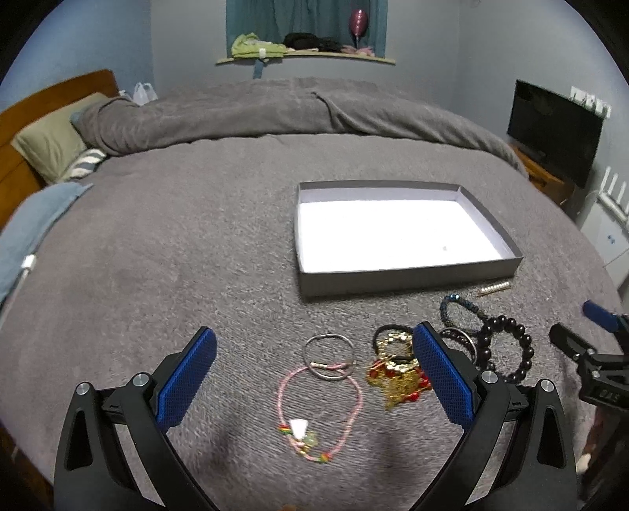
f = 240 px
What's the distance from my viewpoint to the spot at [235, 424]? 0.146 meters.
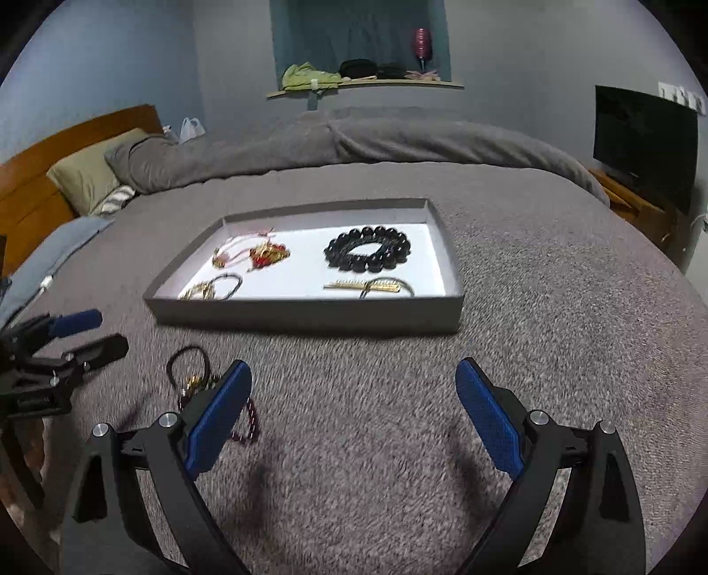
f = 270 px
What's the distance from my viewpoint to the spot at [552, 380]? 0.134 meters.
